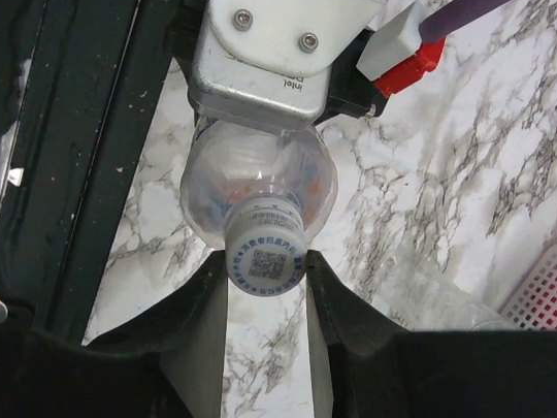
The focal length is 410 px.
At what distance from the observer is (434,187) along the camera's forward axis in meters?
0.421

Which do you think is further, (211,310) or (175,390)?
(211,310)

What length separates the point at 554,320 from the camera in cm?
40.1

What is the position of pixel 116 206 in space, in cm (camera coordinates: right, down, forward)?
(-15.1, -0.2, 37.8)

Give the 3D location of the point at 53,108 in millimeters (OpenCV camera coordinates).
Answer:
(-187, -83, 336)

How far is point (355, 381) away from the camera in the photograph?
0.155ft

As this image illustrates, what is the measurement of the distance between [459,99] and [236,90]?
347 mm

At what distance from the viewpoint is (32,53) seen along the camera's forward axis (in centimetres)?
31.7

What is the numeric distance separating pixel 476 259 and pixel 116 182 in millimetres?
395

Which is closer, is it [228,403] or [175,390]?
[175,390]

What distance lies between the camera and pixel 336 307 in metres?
0.090

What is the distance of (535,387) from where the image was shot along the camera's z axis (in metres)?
0.031

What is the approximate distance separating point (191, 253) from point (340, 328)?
0.333m

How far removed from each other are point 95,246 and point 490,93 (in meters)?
0.415

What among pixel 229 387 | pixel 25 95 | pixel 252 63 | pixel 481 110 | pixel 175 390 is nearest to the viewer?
pixel 175 390

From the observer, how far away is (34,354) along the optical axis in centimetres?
3.5

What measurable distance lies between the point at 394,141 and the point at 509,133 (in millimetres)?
129

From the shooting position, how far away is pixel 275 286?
14.4cm

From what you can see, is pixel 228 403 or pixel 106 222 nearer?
pixel 106 222

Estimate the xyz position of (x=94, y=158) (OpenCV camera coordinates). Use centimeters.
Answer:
(-16.5, -4.5, 36.3)

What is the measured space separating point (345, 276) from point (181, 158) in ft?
0.688

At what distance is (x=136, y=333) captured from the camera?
7.6 cm

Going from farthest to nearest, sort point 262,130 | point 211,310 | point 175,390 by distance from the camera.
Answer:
1. point 262,130
2. point 211,310
3. point 175,390
